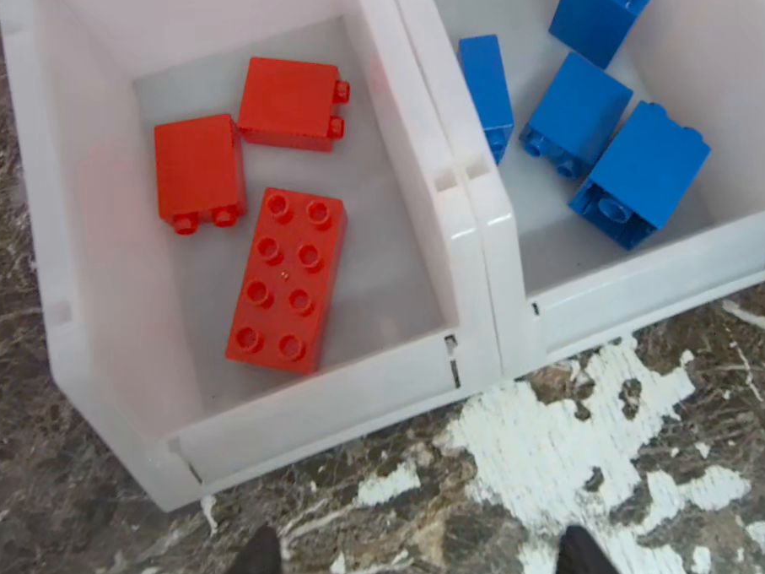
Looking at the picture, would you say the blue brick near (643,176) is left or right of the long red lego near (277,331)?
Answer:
Right
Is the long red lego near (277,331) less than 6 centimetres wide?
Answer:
Yes
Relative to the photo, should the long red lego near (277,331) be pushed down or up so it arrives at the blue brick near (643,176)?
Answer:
Up
